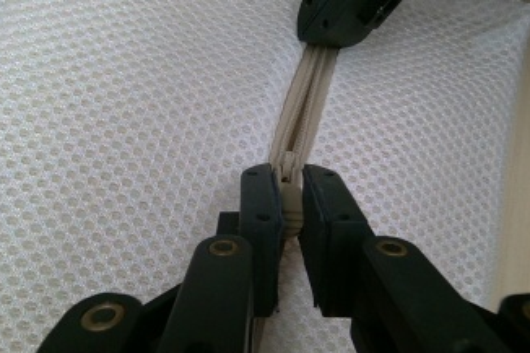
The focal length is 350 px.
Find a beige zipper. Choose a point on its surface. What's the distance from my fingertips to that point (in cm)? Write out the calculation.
Where the fingertips would meet: at (295, 201), depth ≈ 11.2 cm
Beige zipper: at (304, 101), depth ≈ 12.9 cm
Ahead = object depth - fingertip depth = 12.9 - 11.2 = 1.7 cm
Right of the fingertips ≈ 0.5 cm
Down from the fingertips ≈ -3.6 cm
Straight-line distance = √(ahead² + right² + down²) = √(1.7² + 0.5² + (-3.6)²) = 4.0 cm
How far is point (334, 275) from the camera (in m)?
0.078
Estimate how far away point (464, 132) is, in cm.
13.7
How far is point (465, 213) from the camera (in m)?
0.131
